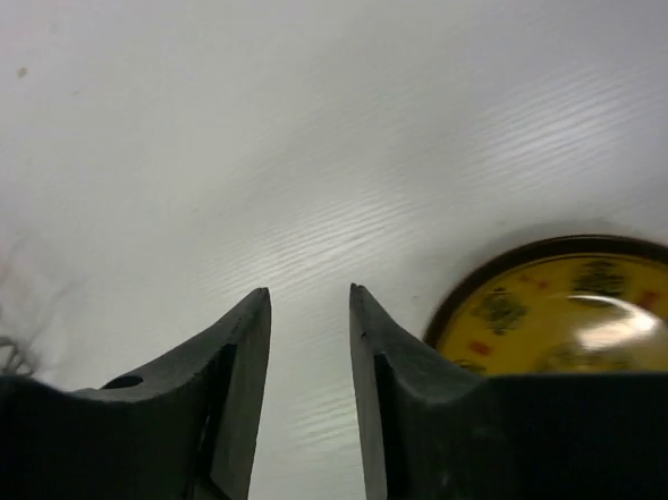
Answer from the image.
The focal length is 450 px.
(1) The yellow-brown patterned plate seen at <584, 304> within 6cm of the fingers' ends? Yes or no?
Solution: no
